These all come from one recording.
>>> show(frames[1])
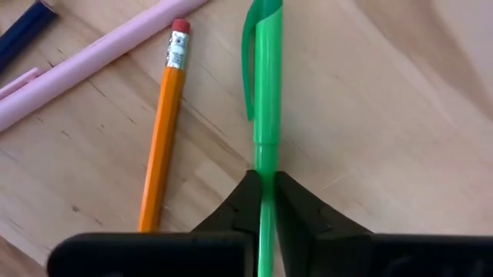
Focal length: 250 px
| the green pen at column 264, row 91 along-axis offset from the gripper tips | 0.8 centimeters |
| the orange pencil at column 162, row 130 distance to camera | 10.7 centimeters |
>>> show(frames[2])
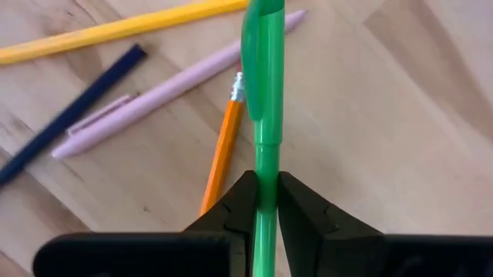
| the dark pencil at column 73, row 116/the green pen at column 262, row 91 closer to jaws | the green pen |
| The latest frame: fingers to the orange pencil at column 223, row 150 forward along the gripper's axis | 2.5 centimeters |
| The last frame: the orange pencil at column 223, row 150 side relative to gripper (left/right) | left |
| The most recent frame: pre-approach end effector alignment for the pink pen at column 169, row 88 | left by 5.2 centimeters / up by 3.6 centimeters |
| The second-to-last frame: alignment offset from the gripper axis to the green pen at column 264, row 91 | left by 0.3 centimeters / up by 3.9 centimeters |
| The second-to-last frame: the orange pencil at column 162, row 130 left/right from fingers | left by 4.7 centimeters |
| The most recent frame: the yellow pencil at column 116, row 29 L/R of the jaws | left |
